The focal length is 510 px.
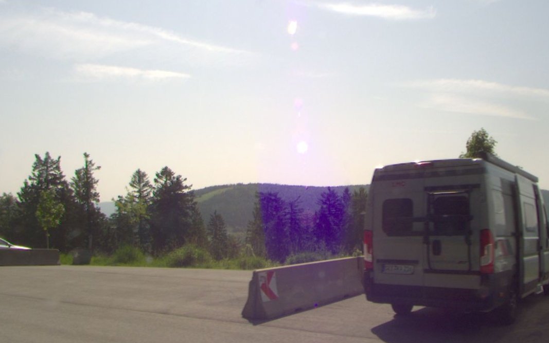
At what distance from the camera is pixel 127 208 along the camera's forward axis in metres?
28.7

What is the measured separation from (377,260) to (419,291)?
848 millimetres

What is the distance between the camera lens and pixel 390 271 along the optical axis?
300 inches

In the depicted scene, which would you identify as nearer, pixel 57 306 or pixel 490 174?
pixel 490 174

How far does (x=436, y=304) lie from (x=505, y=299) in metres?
1.04

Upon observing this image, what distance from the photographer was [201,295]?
11589 millimetres

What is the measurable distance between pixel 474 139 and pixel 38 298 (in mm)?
13349

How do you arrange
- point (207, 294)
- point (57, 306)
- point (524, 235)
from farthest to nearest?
point (207, 294)
point (57, 306)
point (524, 235)

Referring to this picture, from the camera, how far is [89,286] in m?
13.9

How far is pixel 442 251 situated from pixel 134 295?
7432mm

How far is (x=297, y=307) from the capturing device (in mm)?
9248

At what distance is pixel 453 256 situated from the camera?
23.2 ft

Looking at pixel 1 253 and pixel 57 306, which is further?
pixel 1 253

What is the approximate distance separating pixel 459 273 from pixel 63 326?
20.4 ft

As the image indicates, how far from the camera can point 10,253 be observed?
24649mm

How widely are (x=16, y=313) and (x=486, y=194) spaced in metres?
8.37

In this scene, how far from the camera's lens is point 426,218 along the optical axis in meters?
7.36

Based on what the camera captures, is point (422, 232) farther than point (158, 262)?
No

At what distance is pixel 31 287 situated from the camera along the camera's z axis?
13743 millimetres

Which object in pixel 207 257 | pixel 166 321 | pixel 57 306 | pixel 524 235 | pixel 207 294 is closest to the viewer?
pixel 524 235

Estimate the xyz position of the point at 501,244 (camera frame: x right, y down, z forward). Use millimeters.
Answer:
(3255, 993, 6986)

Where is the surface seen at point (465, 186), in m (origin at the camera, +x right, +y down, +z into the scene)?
(2.72, 0.20, 7.03)

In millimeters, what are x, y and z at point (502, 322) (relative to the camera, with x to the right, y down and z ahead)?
(3591, 2276, 7553)
